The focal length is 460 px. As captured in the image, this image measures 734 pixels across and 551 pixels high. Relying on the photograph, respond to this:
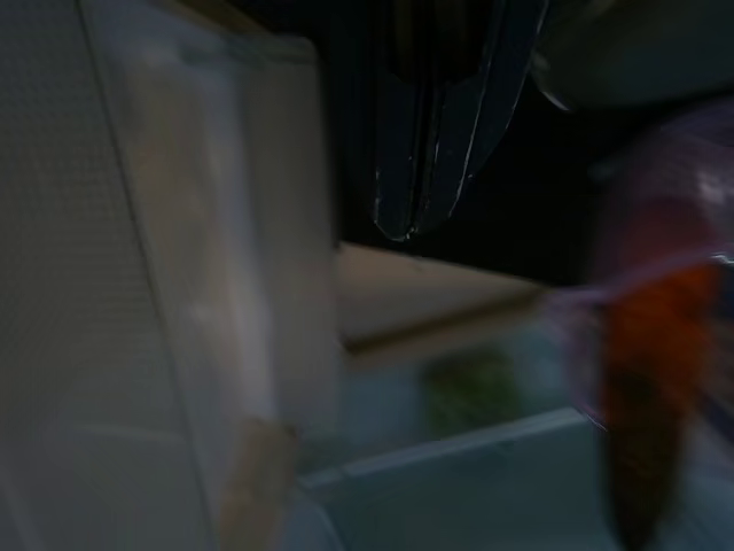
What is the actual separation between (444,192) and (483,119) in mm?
18

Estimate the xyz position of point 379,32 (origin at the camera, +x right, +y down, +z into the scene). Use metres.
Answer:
(0.002, -0.036, 0.064)

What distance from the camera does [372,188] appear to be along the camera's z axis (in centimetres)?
8.6

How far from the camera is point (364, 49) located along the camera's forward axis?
0.215ft

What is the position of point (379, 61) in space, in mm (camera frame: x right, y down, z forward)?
(2, -33, 66)

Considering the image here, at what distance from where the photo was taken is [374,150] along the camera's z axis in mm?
78

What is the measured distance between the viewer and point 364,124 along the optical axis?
0.074 meters

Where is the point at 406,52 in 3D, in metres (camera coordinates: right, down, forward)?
(0.006, -0.034, 0.066)

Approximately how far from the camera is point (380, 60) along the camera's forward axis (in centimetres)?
6.6

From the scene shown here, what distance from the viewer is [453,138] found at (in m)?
0.077

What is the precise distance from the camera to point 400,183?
0.086 metres

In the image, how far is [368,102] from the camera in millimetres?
71

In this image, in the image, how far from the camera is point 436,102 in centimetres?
7.1
